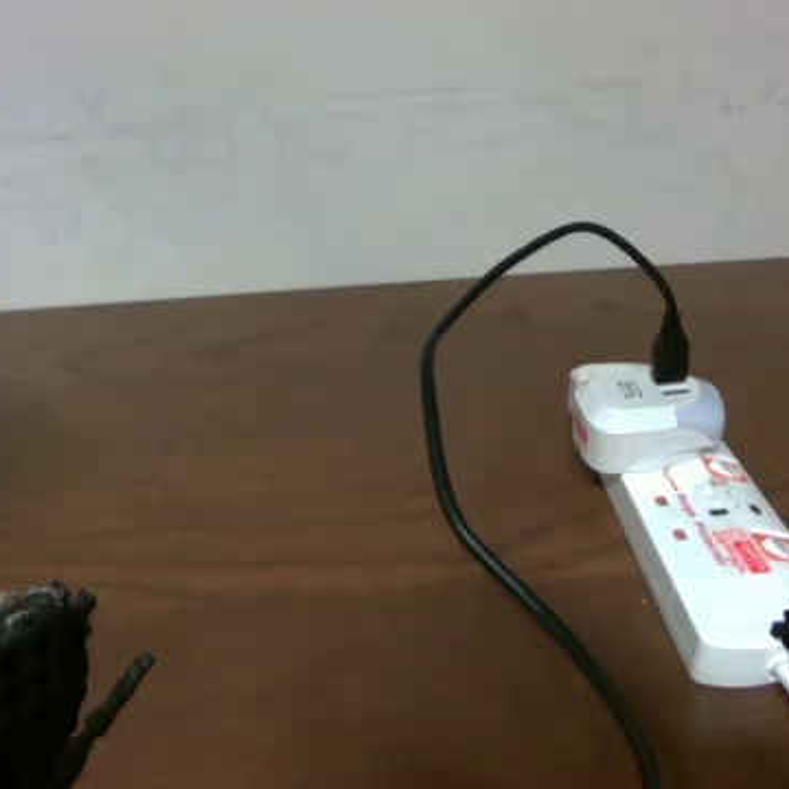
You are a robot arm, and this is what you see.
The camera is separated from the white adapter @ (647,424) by 33.6 centimetres.
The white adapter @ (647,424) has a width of 7.2 centimetres.
